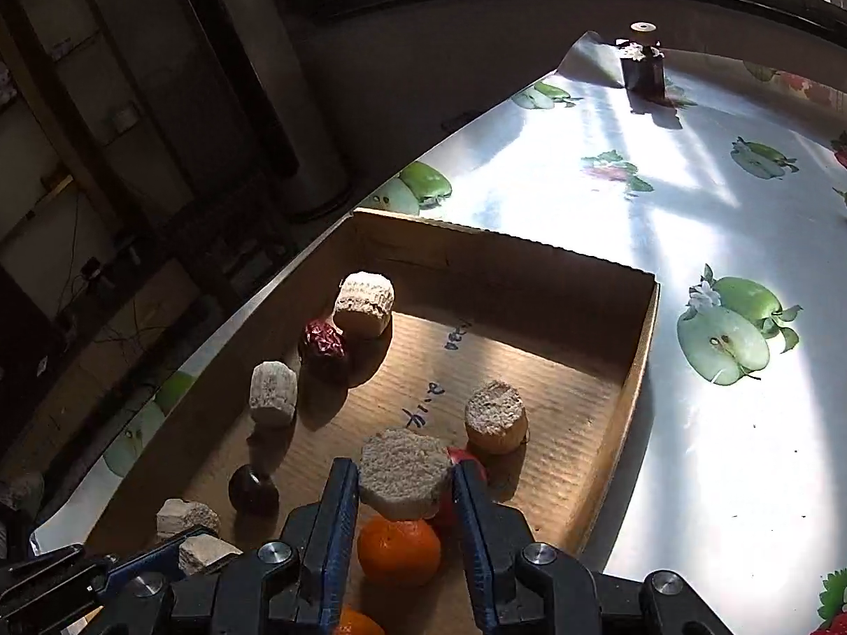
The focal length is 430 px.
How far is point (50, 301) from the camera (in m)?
1.442
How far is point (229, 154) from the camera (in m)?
1.649
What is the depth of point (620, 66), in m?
0.427
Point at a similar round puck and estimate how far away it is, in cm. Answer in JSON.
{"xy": [496, 415], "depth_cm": 18.0}
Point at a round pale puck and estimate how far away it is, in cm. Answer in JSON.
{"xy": [405, 469], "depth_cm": 11.7}
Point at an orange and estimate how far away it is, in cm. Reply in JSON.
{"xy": [396, 552], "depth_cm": 15.0}
